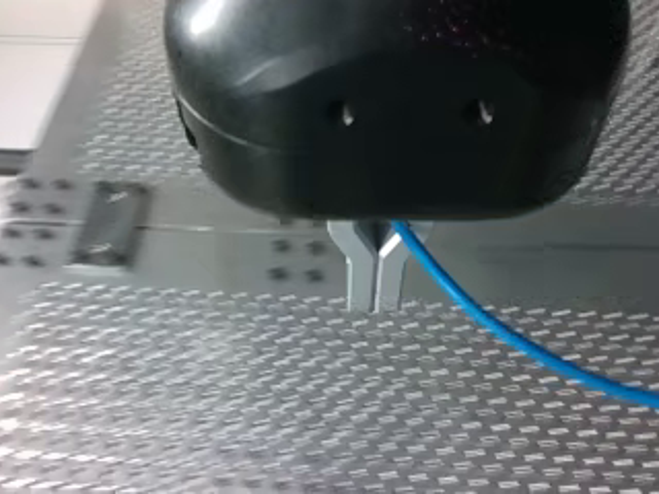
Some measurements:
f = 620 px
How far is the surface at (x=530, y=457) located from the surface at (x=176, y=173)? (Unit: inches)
roughly 15.6 in
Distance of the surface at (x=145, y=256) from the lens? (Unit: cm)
Somewhere near 54.1 cm.
